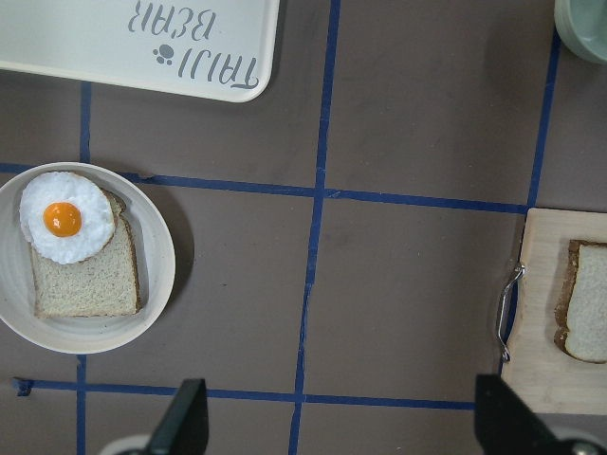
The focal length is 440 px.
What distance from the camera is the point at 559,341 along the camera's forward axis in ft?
1.629

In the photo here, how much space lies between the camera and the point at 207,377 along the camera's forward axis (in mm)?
497

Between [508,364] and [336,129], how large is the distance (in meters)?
0.335

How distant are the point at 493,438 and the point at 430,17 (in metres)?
0.428

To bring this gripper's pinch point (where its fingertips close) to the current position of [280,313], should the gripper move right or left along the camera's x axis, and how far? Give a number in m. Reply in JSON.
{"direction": "left", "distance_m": 0.043}

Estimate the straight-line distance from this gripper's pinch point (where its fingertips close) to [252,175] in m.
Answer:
0.333

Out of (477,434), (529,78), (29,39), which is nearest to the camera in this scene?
(477,434)

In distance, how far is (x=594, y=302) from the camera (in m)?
0.487

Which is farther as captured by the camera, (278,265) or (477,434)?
(278,265)

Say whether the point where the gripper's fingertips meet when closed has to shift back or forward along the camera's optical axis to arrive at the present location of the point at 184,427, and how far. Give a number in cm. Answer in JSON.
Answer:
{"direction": "back", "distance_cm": 4.1}

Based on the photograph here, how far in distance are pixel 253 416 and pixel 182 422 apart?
42.7cm

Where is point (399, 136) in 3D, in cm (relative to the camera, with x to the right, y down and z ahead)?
(9.6, -9.4, 46.7)

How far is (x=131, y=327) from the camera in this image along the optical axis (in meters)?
0.467

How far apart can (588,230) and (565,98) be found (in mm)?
149

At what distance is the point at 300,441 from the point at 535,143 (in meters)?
0.431

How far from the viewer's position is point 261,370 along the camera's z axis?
0.499m

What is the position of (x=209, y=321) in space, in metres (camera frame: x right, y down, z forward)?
(-0.111, 0.108, 0.487)

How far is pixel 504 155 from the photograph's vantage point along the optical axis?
47.7 cm

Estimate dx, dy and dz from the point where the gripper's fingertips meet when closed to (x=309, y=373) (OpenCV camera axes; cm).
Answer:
(-1.0, 11.2, 34.4)

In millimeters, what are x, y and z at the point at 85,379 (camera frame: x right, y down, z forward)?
(-250, 174, 490)

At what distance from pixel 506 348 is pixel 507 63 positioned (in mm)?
317

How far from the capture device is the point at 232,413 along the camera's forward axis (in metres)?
0.506

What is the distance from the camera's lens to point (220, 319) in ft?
1.601

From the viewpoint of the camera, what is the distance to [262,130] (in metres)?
0.458

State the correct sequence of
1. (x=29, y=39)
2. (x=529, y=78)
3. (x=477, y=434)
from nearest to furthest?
1. (x=477, y=434)
2. (x=29, y=39)
3. (x=529, y=78)

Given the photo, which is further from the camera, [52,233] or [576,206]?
[576,206]
